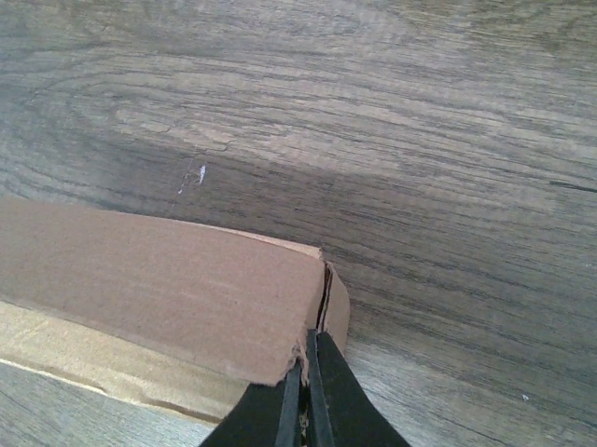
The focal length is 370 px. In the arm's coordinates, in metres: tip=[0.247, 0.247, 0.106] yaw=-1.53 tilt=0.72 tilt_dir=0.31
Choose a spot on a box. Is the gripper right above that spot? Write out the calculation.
Box: at (166, 314)
Going straight down, the gripper lands at: (302, 354)
Gap right in the image ≈ -0.026 m
Gap up in the image ≈ 0.010 m
Image right, in the arm's axes = (cos(yaw), sin(yaw)) = (cos(-1.53), sin(-1.53)) = (0.041, -0.999)
Image up, in the arm's axes = (-sin(yaw), cos(yaw)) = (0.999, 0.041)
Move = gap right × image right + gap up × image up = -0.026 × (0.041, -0.999) + 0.010 × (0.999, 0.041) = (0.009, 0.026) m
New position = tip + move = (0.247, 0.247) + (0.009, 0.026) = (0.256, 0.273) m
Distance to move = √(0.009² + 0.026²) = 0.028 m
Lined up (within 0.02 m)? 0.028 ≥ 0.02, so no
